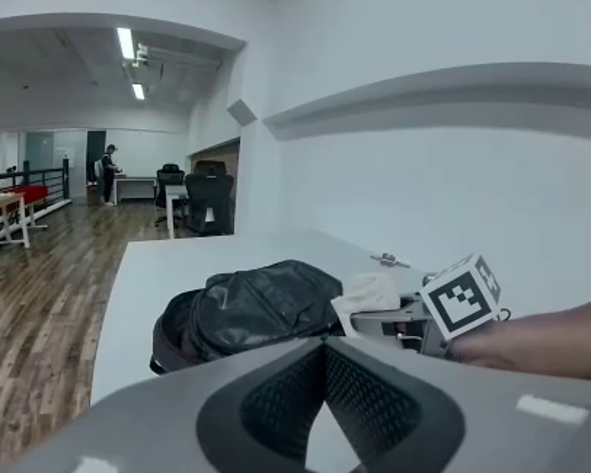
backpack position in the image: x=249, y=310
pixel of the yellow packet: Not visible
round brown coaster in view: N
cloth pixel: x=370, y=294
